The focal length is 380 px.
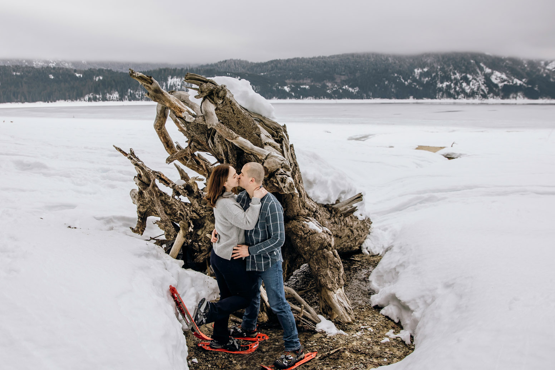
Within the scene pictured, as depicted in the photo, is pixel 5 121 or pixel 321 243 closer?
pixel 321 243

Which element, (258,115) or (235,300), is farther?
(258,115)

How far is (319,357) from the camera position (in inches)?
151

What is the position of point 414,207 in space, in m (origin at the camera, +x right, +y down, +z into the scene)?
(3.20, 0.52, 8.95)

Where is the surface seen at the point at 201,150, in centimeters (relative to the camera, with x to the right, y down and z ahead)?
(-109, -50, 536)

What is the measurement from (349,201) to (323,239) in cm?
157

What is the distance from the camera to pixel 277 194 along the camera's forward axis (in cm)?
527

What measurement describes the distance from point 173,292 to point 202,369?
880mm

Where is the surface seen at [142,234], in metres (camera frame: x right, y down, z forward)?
(-2.12, 0.79, 5.77)

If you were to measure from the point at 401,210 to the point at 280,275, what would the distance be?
6.05 m

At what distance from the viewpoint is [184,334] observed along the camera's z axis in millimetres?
4038

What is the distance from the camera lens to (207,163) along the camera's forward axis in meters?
5.40

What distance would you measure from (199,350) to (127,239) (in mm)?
1738

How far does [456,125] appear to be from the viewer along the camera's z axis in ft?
140

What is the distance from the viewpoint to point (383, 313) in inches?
196

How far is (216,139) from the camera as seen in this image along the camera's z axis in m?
5.04

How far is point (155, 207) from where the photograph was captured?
5099mm

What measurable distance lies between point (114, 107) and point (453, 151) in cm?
7011

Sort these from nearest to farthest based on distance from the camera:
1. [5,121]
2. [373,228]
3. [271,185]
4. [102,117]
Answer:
[271,185], [373,228], [5,121], [102,117]

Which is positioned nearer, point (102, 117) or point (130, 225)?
point (130, 225)

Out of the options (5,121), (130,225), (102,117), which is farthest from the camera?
(102,117)

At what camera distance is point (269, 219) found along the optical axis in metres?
3.43

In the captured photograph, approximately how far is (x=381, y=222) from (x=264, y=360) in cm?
510
